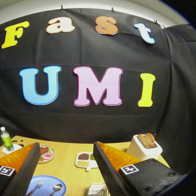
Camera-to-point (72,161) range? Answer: roughly 21.0 inches
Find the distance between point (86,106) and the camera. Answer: roughly 30.9 inches
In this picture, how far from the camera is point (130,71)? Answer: roughly 31.4 inches
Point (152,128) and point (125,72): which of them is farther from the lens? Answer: point (152,128)
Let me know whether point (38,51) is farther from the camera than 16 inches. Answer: yes
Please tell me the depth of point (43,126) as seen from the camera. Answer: roughly 29.9 inches
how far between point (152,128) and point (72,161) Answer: roughly 31.1 inches
